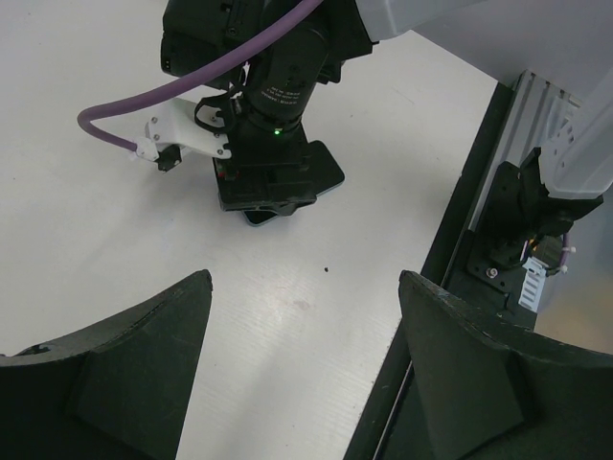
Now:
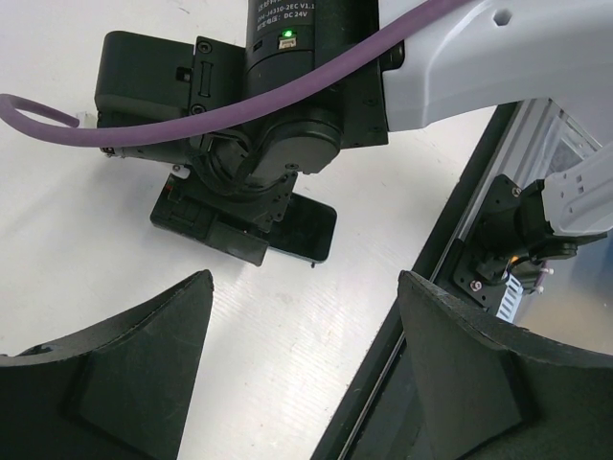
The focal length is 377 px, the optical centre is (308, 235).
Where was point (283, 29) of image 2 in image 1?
moved
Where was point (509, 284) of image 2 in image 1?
[528, 267]
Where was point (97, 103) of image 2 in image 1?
moved
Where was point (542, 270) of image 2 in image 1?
[564, 250]
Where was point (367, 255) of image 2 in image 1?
[377, 256]
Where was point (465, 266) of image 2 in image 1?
[479, 255]
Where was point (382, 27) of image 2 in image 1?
moved
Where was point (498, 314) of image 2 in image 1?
[521, 299]
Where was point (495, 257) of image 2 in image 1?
[508, 242]
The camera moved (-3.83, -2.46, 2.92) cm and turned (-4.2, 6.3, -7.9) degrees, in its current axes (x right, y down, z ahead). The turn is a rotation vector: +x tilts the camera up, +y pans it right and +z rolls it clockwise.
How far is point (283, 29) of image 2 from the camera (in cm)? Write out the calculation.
Same point in image 1: it moved, so can't triangulate
Estimated depth: about 15.3 cm
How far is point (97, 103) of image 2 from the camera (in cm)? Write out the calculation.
Same point in image 1: it moved, so can't triangulate
Estimated depth: about 18.3 cm
